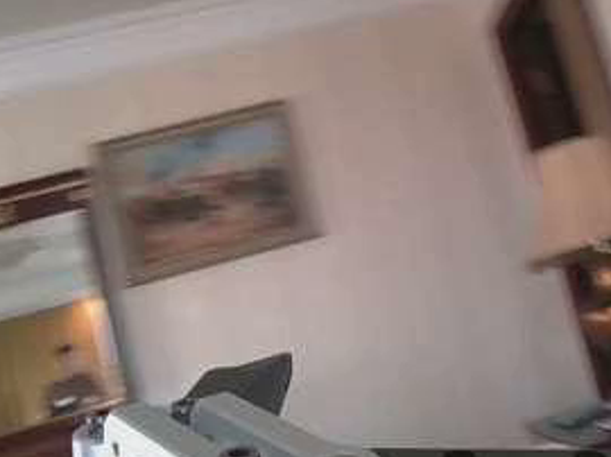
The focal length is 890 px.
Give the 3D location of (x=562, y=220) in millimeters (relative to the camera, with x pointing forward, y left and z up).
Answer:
(2383, -709, 20)

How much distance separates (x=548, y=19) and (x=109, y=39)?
1.827 meters

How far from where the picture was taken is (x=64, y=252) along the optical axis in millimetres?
3711

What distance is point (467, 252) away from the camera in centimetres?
371.4

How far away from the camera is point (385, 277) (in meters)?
3.710

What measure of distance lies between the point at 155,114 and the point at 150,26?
382 mm

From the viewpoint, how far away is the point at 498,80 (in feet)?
12.497

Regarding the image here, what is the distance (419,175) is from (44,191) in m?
1.501

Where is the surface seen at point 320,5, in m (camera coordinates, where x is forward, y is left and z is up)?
(3.867, -0.068, 0.974)

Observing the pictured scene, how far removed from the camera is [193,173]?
3.775m

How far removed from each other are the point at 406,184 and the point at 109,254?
1.226 metres

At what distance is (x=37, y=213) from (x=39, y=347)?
52.1 cm

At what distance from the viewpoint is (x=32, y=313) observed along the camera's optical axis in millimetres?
3688

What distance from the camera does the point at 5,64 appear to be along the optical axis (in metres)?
3.837

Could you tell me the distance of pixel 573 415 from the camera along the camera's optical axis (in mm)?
2367

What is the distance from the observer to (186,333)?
12.128ft

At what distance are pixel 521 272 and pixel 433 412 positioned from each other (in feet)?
2.241

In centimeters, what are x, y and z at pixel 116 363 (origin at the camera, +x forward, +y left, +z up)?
(365.5, 71.2, -51.7)
